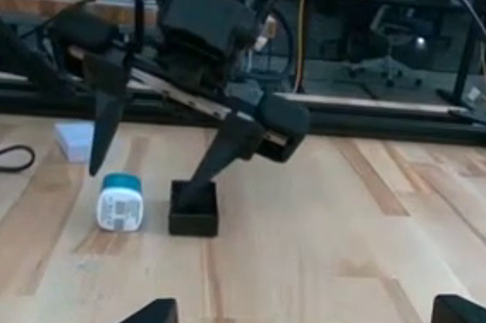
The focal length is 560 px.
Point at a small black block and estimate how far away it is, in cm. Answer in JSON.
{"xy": [193, 219], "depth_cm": 38.5}
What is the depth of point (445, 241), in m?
0.423
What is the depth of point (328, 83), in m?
3.603
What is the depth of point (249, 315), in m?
0.314
